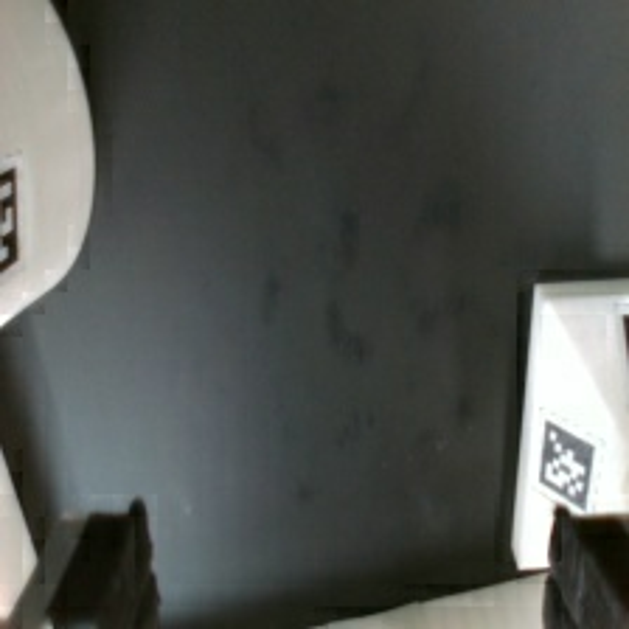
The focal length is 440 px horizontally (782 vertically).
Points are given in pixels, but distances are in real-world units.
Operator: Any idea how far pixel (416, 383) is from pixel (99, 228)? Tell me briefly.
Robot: Pixel (416, 383) and pixel (99, 228) are 0.153 m apart.
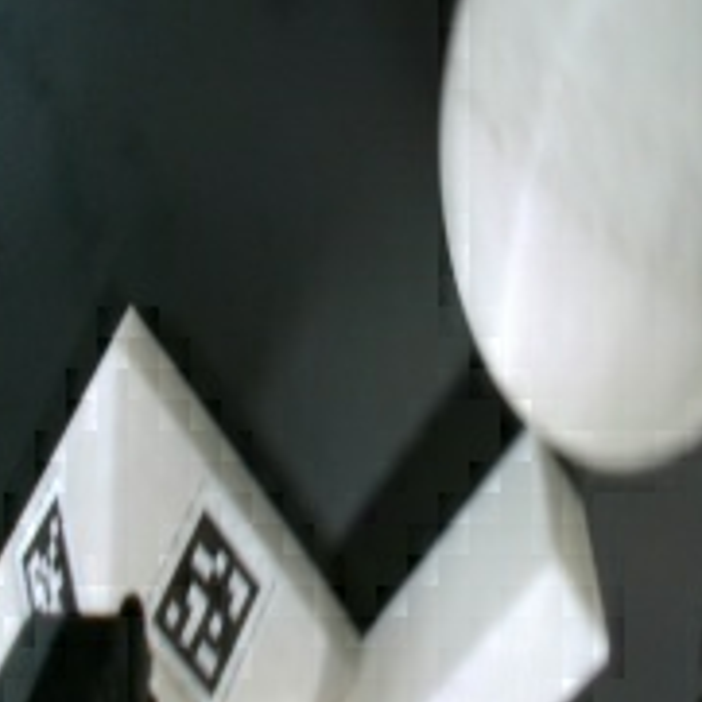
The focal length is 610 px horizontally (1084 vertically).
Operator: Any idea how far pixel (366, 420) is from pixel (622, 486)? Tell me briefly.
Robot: Pixel (366, 420) and pixel (622, 486) are 0.070 m apart.
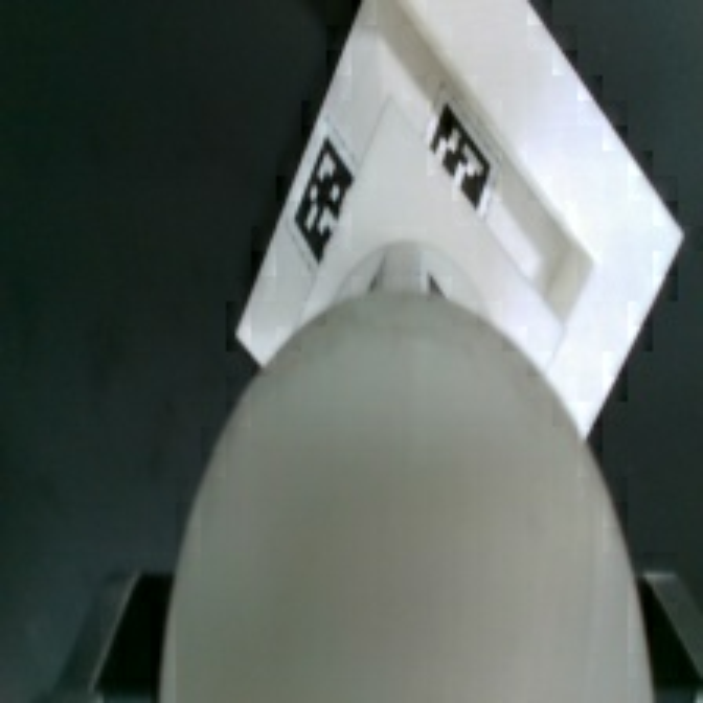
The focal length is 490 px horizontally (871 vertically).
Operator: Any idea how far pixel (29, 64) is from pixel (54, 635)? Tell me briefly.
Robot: Pixel (29, 64) and pixel (54, 635) are 0.134 m apart.
